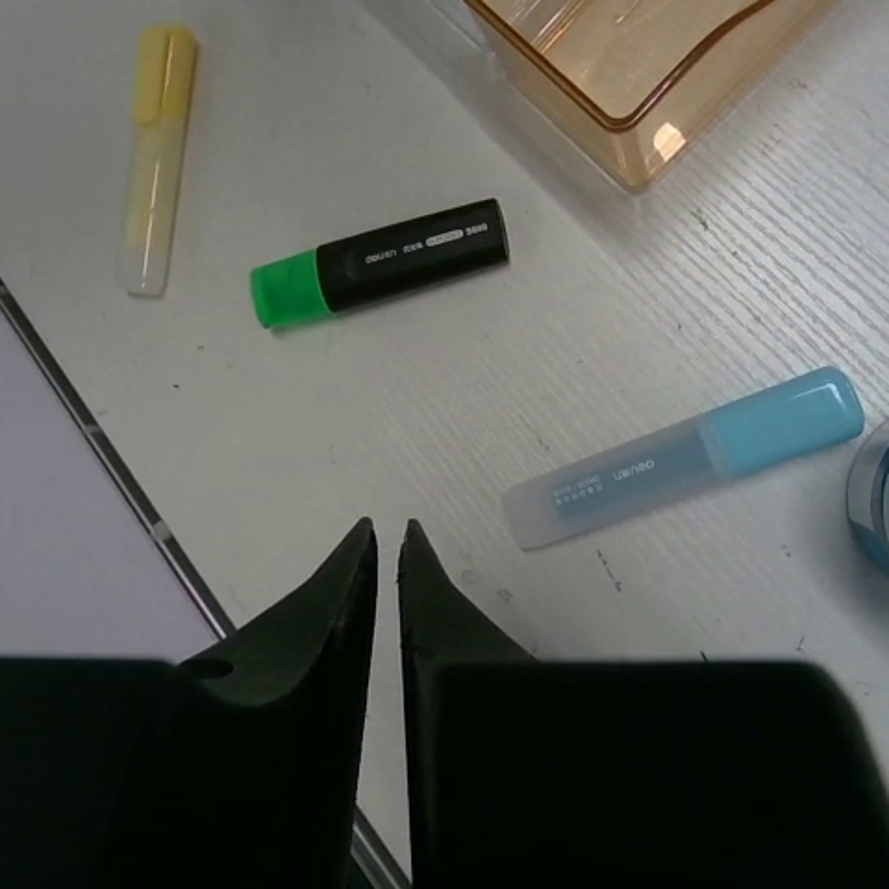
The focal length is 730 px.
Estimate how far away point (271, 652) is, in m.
0.082
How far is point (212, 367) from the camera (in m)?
0.322
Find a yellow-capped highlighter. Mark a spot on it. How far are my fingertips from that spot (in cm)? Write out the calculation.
Where the fingertips would meet: at (388, 536), depth ≈ 14.9 cm
Yellow-capped highlighter: at (165, 45), depth ≈ 31.2 cm
Forward = object depth - fingertip depth = 31.2 - 14.9 = 16.3 cm
Right of the fingertips ≈ -10.4 cm
Down from the fingertips ≈ -19.5 cm
Distance = √(forward² + right² + down²) = √(16.3² + (-10.4)² + (-19.5)²) = 27.5 cm
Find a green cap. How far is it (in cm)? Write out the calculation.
Position in the image: (289, 297)
Opposite edges: (280, 260), (296, 323)
Size in pixels = √((296 - 280)² + (323 - 260)²) = 65 px
Real size ≈ 2.5 cm
Distance = focal length × real size / size in pixels = 730 × 2.5 / 65 = 28.1 cm
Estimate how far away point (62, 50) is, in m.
0.354
